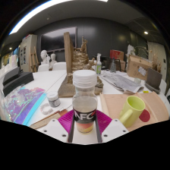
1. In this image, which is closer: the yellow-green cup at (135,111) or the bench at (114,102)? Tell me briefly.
The yellow-green cup is closer to the camera.
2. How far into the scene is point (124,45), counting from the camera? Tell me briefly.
Close to 194.9 cm.
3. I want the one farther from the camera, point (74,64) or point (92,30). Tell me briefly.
Point (92,30) is further away.
